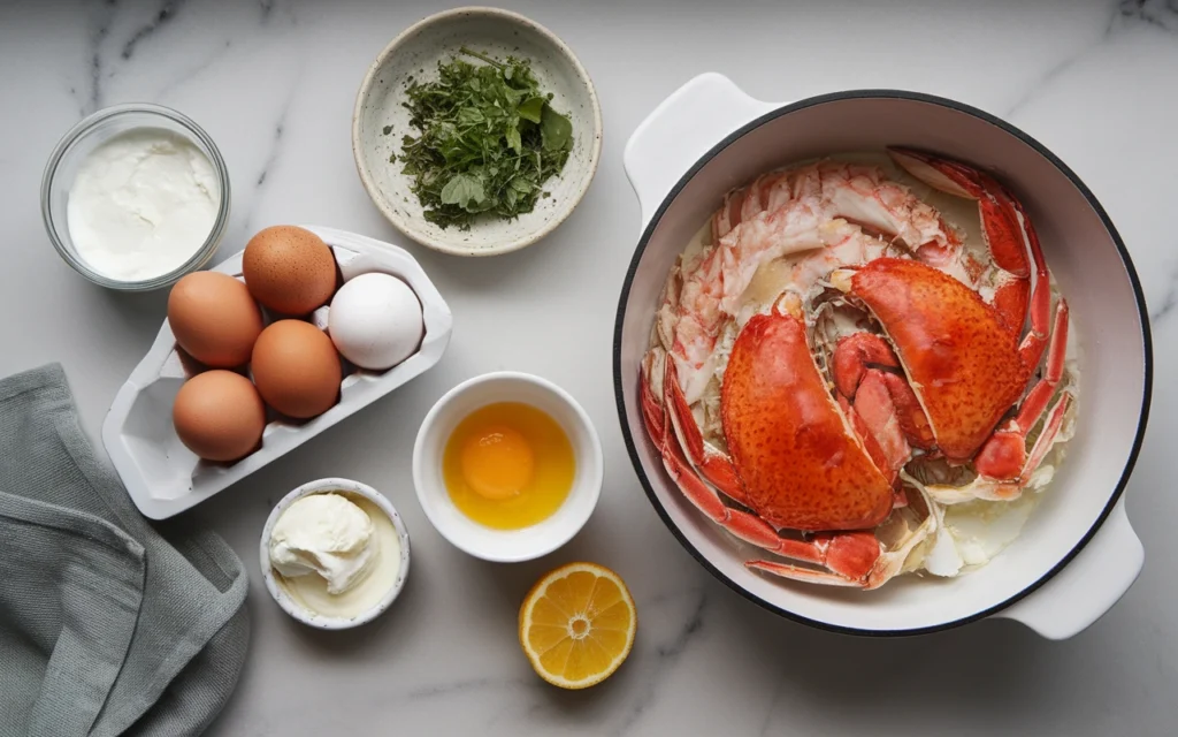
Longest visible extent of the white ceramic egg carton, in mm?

The span of the white ceramic egg carton along its longest direction is 175mm.

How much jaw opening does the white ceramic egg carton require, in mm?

A gripper closing on the white ceramic egg carton needs an opening of about 94mm.

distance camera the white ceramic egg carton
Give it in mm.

The depth at the white ceramic egg carton is 621mm.

